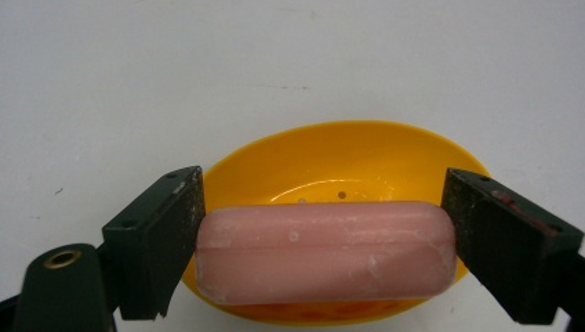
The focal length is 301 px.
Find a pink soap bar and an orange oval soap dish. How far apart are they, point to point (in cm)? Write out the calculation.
Pink soap bar: pixel (324, 252), depth ≈ 7.3 cm
Orange oval soap dish: pixel (345, 157), depth ≈ 13.3 cm
Difference in the image plane ≈ 2.9 cm
Depth difference = 13.3 - 7.3 = 6.0 cm
Total distance = √(difference in the image plane² + depth difference²) = √(2.9² + 6.0²) = 6.7 cm
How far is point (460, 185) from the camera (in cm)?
8.3
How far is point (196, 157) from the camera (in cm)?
18.1
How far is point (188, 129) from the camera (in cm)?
18.8
